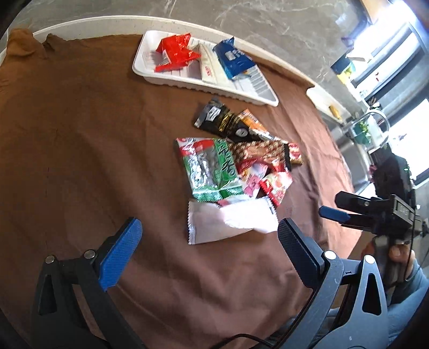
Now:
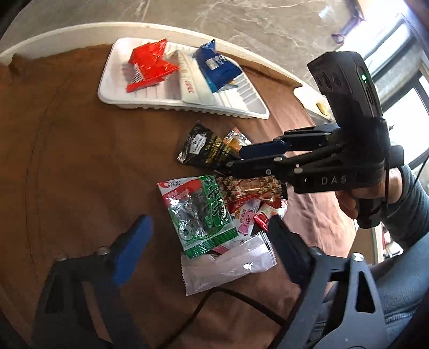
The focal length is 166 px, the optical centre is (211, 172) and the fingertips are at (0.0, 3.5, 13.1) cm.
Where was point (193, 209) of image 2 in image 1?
[205, 163]
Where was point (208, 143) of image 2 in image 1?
[221, 114]
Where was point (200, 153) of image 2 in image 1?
[215, 121]
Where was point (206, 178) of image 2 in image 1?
[218, 139]
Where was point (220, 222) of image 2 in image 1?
[228, 177]
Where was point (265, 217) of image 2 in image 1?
[270, 185]
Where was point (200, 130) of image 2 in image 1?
[216, 104]
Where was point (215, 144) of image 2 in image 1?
[228, 114]
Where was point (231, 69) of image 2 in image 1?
[246, 61]
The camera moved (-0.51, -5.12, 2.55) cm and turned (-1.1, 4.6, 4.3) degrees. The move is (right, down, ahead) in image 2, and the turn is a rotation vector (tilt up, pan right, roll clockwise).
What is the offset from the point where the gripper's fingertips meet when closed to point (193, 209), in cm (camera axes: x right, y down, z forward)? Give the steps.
Same point in image 1: (205, 163)
Lens distortion: small
Without the rotation = (205, 163) rotated by (1.1, -4.6, -4.3) degrees = (191, 161)
Disparity in y = 161 − 209 = -48 px
Pixels from centre = 161 − 172 = -11 px
Depth = (focal length × move down − pixels from centre × move ahead) / disparity = (166 × (-5.12) − (-11) × 2.55) / (-48) = (-849.92 − (-28.05)) / (-48) = -821.87 / (-48) = 17.1 cm
Right of the camera ≈ -1.8 cm
Down from the camera ≈ 4.0 cm
From the fingertips = (right, down, depth) − fingertips = (-1.8, 4.0, 17.1) − (0.0, 3.5, 13.1) = (-1.8, 0.5, 4.0) cm
Between the fingers? no
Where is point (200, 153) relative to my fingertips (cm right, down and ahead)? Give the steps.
Same point in image 1: (215, 121)
Lens distortion: too large to triangulate
Estimated depth ≈ 19.4 cm
Right of the camera = (x − centre x) × depth / focal length = (200 − 211) × 19.4 / 166 = -1.3 cm
Down from the camera = (y − centre y) × depth / focal length = (153 − 172) × 19.4 / 166 = -2.2 cm
From the fingertips = (right, down, depth) − fingertips = (-1.3, -2.2, 19.4) − (0.0, 3.5, 13.1) = (-1.3, -5.7, 6.3) cm
Between the fingers? no
